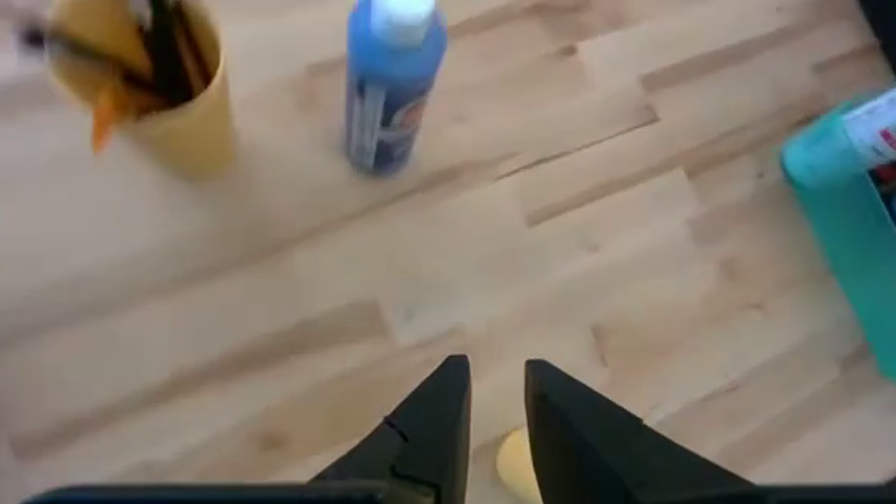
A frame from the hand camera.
tell me up or down in the wrist image to point at the yellow cup at [185, 133]
up
tell me up or down in the wrist image to point at the label at [386, 109]
up
How far left/right must the TCP travel to sit in line with the label at [386, 109]? I need it in cm. Round it.
left 5
What's the distance from my viewpoint to the yellow cup at [185, 133]? I need it in cm. Round it.
27
Which way is the yellow cup at [185, 133] from the fingertips, left or right, and how far? I need it in cm. Round it.
left 15
